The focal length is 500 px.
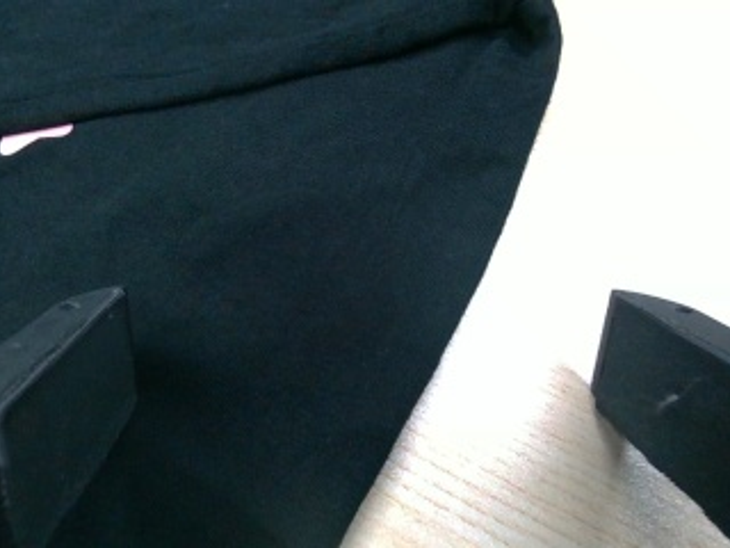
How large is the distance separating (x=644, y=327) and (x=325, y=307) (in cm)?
6.0

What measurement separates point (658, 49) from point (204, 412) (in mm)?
174

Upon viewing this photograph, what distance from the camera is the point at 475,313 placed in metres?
0.108

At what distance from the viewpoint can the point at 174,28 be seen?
0.162m

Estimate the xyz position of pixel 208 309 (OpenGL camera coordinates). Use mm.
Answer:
(-34, -8, -106)

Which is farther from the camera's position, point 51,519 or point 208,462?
point 208,462

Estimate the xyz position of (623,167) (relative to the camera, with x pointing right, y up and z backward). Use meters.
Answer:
(0.072, 0.030, -0.146)

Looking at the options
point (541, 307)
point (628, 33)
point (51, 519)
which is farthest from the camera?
point (628, 33)

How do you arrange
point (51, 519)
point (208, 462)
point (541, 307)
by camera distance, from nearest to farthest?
point (51, 519)
point (208, 462)
point (541, 307)

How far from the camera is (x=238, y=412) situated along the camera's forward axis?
3.77 inches

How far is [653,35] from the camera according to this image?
0.555ft

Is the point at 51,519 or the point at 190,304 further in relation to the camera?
the point at 190,304

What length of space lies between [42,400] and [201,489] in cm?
4.1

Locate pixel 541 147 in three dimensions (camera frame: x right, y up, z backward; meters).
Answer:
(0.047, 0.034, -0.138)

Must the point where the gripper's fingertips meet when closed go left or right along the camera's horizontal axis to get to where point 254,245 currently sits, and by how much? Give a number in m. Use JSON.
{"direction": "left", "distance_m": 0.025}

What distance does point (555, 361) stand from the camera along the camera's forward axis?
0.400ft

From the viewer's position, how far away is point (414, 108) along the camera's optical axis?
5.86 inches

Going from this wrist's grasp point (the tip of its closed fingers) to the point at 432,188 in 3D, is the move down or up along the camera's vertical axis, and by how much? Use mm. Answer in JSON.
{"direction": "up", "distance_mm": 29}

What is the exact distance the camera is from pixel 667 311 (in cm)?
8.3

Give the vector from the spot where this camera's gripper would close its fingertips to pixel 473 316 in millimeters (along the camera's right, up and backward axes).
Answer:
(25, -3, 5)

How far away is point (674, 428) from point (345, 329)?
60 millimetres

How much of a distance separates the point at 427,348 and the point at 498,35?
115 millimetres

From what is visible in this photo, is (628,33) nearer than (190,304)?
No

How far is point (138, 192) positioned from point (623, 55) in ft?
0.505

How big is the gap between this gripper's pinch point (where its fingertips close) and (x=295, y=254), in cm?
1.9

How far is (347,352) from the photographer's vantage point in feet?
0.345

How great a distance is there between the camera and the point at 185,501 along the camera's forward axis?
9.0 centimetres
